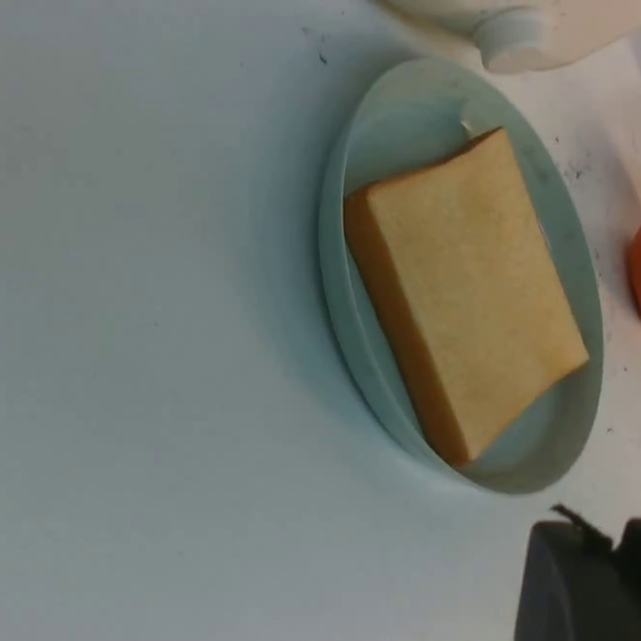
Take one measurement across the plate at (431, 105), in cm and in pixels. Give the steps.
True size ≈ 18.1 cm
Opposite edges: (412, 62), (504, 492)
Apparent size = √((504 − 412)² + (492 − 62)²) = 440 px
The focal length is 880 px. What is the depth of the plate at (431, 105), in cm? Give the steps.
Depth = focal length × true size ÷ apparent size = 880 × 18.1 ÷ 440 = 36.2 cm
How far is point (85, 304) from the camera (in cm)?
24.8
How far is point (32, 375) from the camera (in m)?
0.232
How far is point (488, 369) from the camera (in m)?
0.346
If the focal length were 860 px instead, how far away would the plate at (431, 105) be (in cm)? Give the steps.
Depth = focal length × true size ÷ apparent size = 860 × 18.1 ÷ 440 = 35.4 cm
